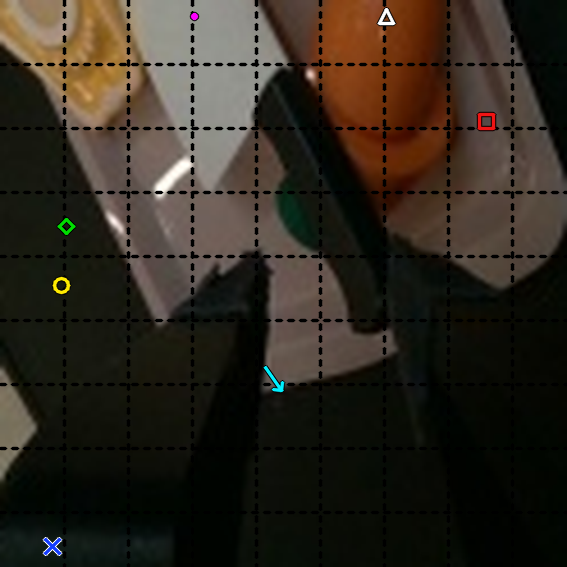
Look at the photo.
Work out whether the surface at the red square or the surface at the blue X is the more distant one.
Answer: The surface at the red square.
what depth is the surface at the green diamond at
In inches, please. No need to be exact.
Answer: 11 in.
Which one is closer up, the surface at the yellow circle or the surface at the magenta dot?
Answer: The surface at the magenta dot.
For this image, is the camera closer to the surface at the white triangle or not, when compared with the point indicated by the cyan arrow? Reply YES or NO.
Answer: YES.
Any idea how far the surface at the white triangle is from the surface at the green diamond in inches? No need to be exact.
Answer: 6 in.
